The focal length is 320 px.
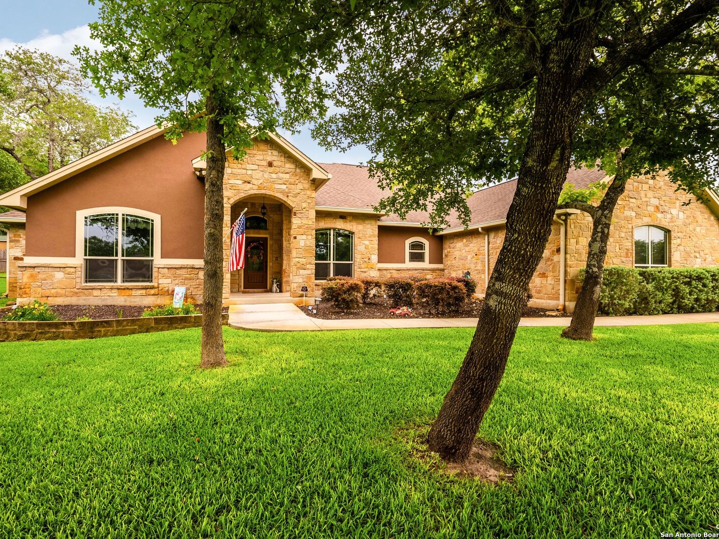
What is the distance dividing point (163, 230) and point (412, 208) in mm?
8840

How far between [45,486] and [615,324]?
10926 millimetres

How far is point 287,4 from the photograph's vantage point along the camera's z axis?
2.49 metres

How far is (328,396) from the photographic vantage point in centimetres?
369

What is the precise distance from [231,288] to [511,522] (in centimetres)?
1284

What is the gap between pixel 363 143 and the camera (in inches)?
189

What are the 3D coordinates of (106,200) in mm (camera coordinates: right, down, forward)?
(-7699, -2110, 9911)

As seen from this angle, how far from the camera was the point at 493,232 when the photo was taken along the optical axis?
13.1 metres

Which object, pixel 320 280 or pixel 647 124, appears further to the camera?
pixel 320 280

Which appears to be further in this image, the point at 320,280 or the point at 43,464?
the point at 320,280

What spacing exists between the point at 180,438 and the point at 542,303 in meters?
11.7

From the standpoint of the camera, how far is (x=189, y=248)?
1057 centimetres

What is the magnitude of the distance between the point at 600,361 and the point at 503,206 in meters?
9.90

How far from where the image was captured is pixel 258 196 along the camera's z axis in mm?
11749

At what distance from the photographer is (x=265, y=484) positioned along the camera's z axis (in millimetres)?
2199

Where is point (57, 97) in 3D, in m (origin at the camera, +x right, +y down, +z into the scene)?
(-18.84, -10.80, 20.42)

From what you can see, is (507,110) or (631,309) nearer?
(507,110)

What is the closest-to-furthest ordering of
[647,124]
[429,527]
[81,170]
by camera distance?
[429,527] → [647,124] → [81,170]

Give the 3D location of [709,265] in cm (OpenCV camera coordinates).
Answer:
(1448, -16, 1299)

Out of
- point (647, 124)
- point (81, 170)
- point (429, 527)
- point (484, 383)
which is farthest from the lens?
point (81, 170)

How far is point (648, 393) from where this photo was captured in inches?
150

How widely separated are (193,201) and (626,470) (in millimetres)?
11676

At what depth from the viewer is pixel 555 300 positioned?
10837 millimetres
